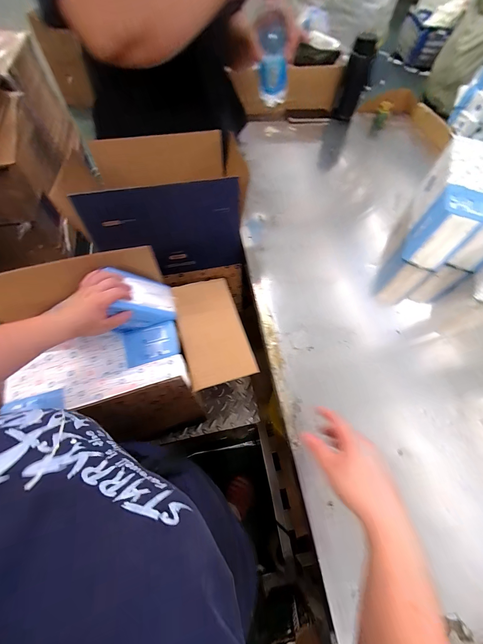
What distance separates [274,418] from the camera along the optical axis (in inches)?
40.71

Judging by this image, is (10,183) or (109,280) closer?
(109,280)

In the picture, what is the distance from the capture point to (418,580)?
0.236 m

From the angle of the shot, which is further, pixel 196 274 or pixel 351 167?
pixel 351 167

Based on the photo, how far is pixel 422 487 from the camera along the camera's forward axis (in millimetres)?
440

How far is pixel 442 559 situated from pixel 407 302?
0.618 metres

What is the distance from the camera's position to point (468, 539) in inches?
16.13

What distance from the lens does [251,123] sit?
3.444ft

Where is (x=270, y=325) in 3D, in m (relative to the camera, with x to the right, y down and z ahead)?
(0.064, 0.007, 0.570)

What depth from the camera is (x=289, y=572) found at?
834mm

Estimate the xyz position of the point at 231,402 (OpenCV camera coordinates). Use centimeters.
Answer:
(-3.0, 24.7, 79.7)

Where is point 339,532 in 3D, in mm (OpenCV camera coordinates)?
(154, 329, 405)

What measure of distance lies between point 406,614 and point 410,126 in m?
1.414

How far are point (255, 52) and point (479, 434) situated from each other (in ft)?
3.439

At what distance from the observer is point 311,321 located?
0.575 m

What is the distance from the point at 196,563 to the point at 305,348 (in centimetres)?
41.8

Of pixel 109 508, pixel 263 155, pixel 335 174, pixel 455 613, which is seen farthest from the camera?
pixel 335 174

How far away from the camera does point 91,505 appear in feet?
0.605

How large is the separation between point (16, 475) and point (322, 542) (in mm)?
437

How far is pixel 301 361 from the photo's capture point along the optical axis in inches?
21.12

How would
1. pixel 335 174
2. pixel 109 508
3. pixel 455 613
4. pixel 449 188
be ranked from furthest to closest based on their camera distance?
1. pixel 335 174
2. pixel 449 188
3. pixel 455 613
4. pixel 109 508

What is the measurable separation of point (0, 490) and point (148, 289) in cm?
39.9
